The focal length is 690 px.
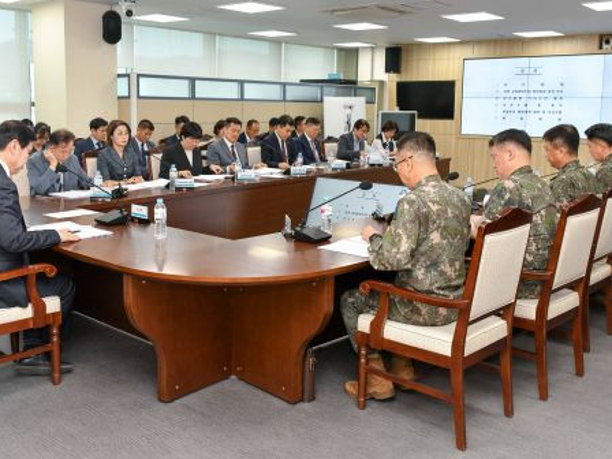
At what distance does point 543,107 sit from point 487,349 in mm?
9915

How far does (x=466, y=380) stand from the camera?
336 cm

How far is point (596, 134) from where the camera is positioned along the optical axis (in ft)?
14.7

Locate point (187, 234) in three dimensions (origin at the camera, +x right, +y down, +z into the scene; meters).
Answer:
(-0.60, 0.02, 3.48)

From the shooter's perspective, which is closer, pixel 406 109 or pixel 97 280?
pixel 97 280

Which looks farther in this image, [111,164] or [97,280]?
[111,164]

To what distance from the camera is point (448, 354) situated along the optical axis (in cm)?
264

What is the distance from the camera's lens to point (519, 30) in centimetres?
1069

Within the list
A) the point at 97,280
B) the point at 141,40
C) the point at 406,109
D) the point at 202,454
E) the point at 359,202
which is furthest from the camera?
the point at 406,109

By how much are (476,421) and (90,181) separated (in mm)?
3327

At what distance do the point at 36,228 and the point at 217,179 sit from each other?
8.38 ft

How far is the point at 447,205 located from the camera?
2.73 metres

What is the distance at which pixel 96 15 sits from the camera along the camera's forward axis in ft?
28.1

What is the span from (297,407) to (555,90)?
33.3 ft

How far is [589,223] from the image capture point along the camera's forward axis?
324cm

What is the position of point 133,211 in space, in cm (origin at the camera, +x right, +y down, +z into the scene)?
(-94, -10, 375)

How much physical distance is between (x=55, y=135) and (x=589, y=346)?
3.53 meters

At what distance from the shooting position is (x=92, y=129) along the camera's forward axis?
7.07m

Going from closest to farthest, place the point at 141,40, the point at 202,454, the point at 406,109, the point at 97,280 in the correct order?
1. the point at 202,454
2. the point at 97,280
3. the point at 141,40
4. the point at 406,109

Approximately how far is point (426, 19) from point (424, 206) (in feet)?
24.8

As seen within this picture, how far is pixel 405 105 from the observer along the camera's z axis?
44.4 feet

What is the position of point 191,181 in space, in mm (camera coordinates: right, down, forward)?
(-886, -377, 5360)
